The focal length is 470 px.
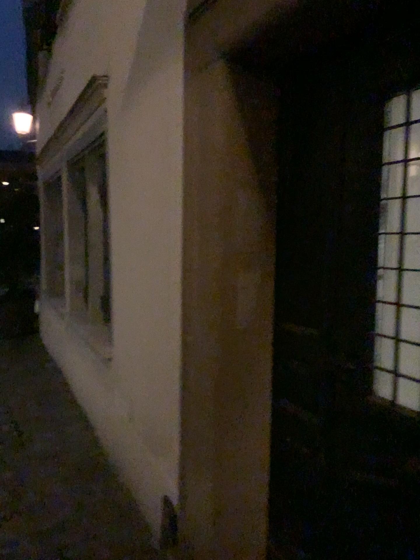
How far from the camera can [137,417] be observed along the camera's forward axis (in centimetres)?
224

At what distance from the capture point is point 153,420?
7.07ft

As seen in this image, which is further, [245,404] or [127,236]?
[127,236]

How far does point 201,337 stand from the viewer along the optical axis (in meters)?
1.74

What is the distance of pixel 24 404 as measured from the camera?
3.97 m

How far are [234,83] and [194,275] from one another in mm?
697

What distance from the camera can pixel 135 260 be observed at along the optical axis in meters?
2.39

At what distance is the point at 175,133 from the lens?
1880 millimetres

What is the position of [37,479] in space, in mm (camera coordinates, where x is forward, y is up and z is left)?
(2719, -1192, 998)

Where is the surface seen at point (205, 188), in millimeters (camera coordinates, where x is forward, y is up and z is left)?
(1659, 304, 12)

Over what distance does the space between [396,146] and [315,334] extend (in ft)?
2.07

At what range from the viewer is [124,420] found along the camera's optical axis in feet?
8.81

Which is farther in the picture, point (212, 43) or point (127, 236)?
point (127, 236)

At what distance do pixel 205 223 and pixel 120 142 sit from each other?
1203mm

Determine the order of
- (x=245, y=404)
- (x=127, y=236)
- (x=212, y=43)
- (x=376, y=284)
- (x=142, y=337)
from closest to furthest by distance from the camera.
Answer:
(x=376, y=284)
(x=212, y=43)
(x=245, y=404)
(x=142, y=337)
(x=127, y=236)

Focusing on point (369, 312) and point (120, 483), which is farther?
point (120, 483)

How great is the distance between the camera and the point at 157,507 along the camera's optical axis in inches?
81.8

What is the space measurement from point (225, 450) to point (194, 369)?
310mm

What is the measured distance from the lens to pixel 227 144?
1581mm

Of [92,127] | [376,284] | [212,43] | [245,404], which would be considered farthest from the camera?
[92,127]

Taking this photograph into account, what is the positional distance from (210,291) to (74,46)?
3.04m

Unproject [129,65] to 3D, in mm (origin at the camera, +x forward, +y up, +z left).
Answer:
(2396, 1065, 410)

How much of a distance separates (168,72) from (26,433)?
272 centimetres
